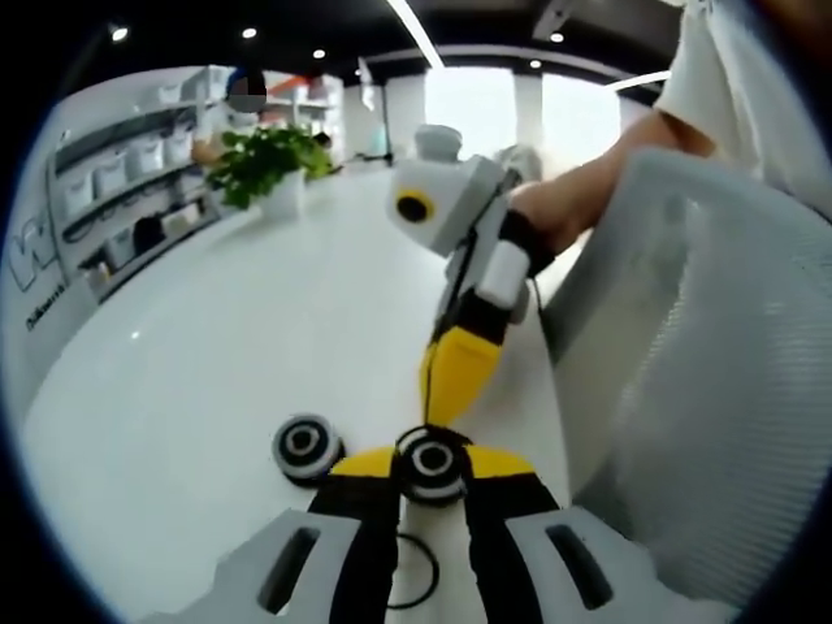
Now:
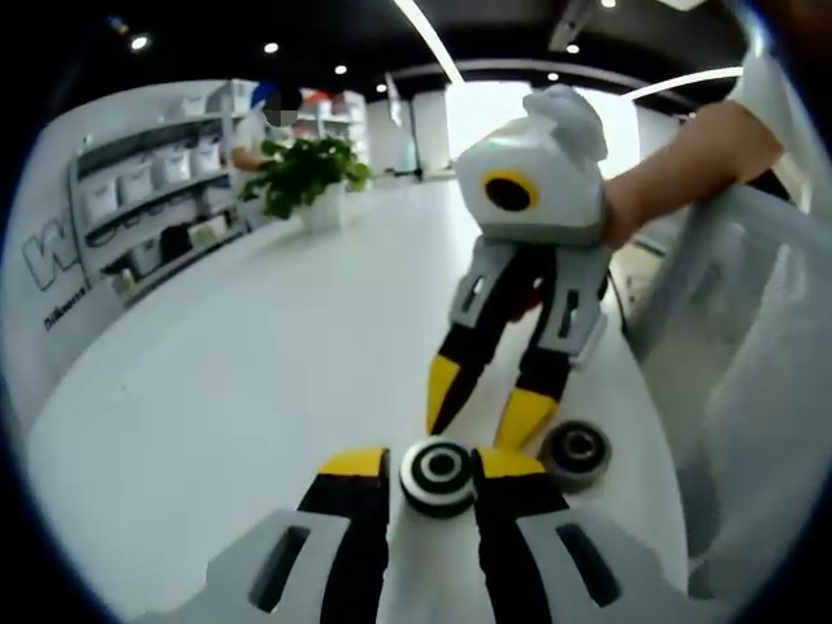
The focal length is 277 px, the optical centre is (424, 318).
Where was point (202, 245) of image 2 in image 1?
[175, 234]
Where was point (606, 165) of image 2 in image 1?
[584, 153]
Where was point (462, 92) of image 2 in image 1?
[441, 77]
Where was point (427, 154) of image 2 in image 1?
[400, 138]
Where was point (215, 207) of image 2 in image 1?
[188, 195]
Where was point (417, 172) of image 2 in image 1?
[388, 156]
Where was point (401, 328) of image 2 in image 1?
[317, 314]
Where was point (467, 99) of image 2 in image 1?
[446, 84]
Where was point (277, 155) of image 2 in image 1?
[239, 145]
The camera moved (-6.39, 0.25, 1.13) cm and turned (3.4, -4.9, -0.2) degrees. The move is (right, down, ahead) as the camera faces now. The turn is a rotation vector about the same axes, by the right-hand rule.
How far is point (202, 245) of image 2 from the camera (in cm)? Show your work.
Same point in image 1: (175, 234)
Lens distortion: too large to triangulate
Depth ≈ 167.3 cm
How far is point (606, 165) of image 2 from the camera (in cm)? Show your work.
Same point in image 1: (584, 153)
Lens distortion: too large to triangulate
Depth ≈ 355.9 cm
